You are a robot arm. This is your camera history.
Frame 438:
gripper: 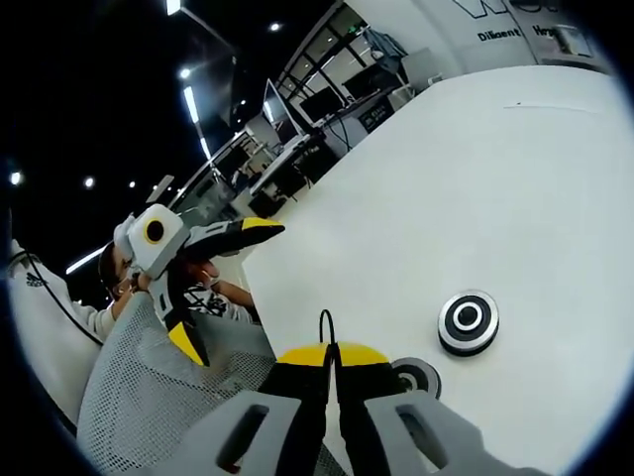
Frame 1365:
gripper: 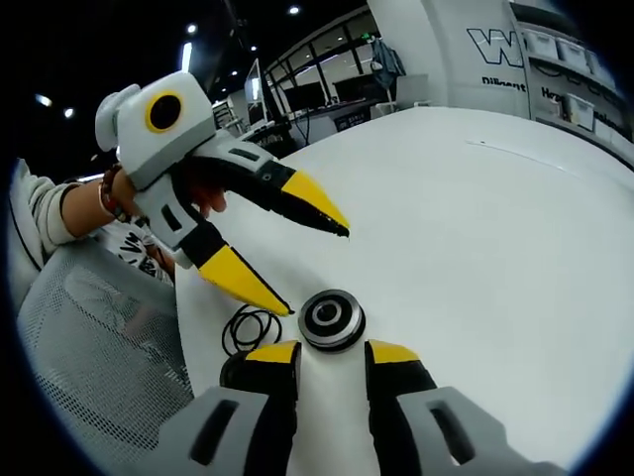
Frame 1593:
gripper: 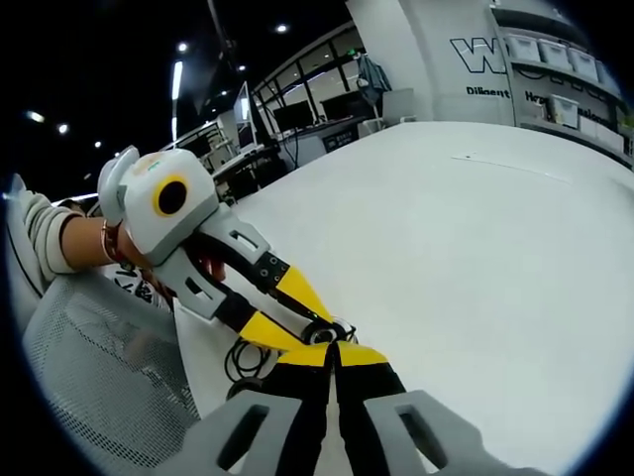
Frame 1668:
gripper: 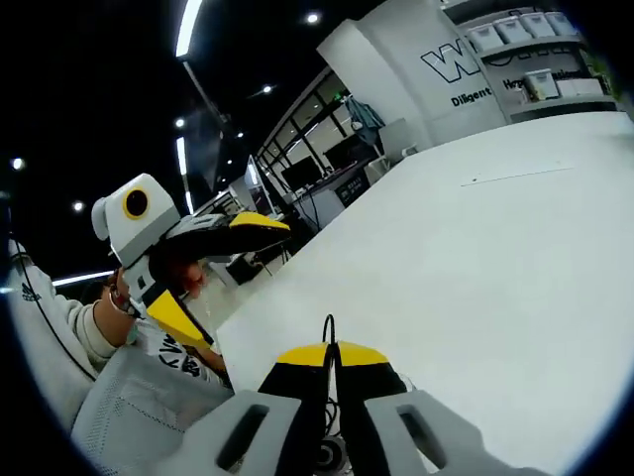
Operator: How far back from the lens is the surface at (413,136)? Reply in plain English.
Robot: The depth is 199.0 centimeters.
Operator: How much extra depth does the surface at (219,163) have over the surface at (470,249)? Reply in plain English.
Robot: Estimated 41.7 centimeters.
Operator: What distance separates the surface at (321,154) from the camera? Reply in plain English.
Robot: Maybe 405.4 centimeters.
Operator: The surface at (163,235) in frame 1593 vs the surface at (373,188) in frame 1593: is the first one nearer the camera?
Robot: Yes.
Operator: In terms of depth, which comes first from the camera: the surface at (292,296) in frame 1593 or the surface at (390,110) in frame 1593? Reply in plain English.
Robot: The surface at (292,296) in frame 1593 is closest.
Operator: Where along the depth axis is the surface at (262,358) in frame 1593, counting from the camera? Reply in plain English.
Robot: The camera is 15.4 centimeters from the surface at (262,358) in frame 1593.
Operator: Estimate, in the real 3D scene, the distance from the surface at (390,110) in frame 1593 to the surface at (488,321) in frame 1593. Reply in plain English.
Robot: About 243.8 centimeters, straight-line.
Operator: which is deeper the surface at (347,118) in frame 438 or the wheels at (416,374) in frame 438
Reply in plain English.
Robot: The surface at (347,118) in frame 438 is more distant.
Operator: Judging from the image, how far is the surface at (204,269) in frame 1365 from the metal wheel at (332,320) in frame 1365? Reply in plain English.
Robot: roughly 7.9 centimeters
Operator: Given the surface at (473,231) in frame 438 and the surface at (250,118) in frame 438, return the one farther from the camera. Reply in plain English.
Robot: The surface at (250,118) in frame 438, by depth.
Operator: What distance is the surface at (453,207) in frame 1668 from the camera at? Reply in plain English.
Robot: It's roughly 33.9 centimeters from the lens.
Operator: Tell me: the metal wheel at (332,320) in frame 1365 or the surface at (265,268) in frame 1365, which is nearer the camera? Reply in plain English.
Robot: I'd say the metal wheel at (332,320) in frame 1365.
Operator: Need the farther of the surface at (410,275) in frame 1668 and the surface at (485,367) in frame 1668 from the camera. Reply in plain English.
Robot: The surface at (410,275) in frame 1668 is further away.
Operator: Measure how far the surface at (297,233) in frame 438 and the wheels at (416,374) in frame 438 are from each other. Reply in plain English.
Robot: 34.4 centimeters
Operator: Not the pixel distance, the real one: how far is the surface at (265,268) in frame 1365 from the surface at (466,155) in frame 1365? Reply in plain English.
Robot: Roughly 36.3 centimeters in a straight line.
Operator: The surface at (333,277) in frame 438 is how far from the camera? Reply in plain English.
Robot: Estimated at 24.8 centimeters.
